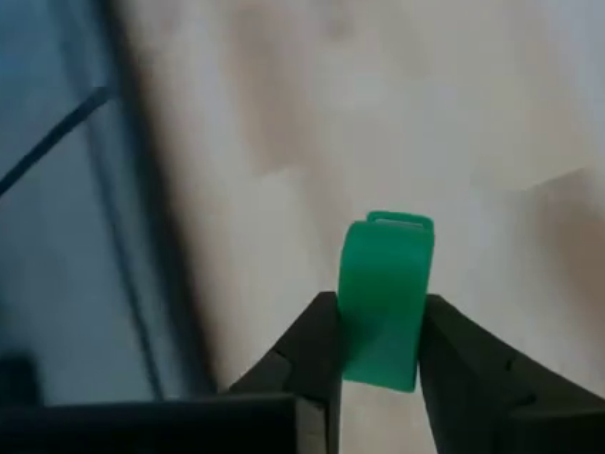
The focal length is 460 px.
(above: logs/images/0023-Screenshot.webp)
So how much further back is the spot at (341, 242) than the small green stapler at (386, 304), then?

Around 5.4 inches

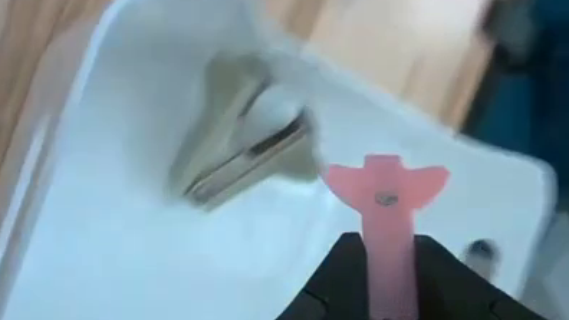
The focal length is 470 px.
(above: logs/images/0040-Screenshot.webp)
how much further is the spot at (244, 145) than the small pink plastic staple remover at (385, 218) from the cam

Around 3.0 inches

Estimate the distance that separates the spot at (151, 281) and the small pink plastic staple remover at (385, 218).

Around 4.6 inches

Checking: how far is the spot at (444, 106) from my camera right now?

Around 10.4 inches

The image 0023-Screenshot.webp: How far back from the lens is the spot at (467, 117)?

Around 7.3 inches

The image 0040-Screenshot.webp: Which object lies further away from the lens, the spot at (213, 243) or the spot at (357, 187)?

The spot at (213, 243)

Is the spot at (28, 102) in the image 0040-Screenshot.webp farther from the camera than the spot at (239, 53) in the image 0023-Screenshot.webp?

Nope

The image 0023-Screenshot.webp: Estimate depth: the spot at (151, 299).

Around 11.8 inches

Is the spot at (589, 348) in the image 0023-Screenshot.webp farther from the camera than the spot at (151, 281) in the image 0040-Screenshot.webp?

Nope

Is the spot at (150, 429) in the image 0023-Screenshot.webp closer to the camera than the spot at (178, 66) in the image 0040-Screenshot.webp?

Yep

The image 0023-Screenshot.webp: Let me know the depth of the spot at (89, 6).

Around 12.9 inches

